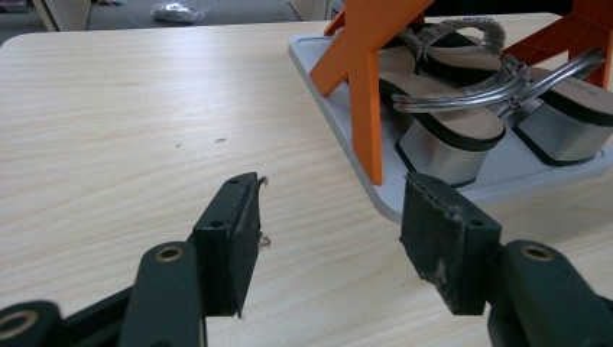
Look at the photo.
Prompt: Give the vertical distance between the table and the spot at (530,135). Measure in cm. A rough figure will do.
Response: 2 cm.

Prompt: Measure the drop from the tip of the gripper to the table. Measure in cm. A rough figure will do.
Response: 9 cm.

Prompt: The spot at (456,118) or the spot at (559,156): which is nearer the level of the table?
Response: The spot at (559,156).

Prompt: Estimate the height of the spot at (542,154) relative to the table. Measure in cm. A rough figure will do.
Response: 2 cm.

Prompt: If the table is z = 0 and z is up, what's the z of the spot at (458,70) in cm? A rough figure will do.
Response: 3 cm.

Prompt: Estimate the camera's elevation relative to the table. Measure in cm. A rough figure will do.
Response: 18 cm.

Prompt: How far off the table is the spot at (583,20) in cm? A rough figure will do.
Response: 9 cm.

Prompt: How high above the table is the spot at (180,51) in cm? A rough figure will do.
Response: 0 cm.

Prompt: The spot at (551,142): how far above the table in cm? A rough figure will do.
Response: 3 cm.

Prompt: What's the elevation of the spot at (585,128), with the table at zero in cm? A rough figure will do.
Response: 5 cm.

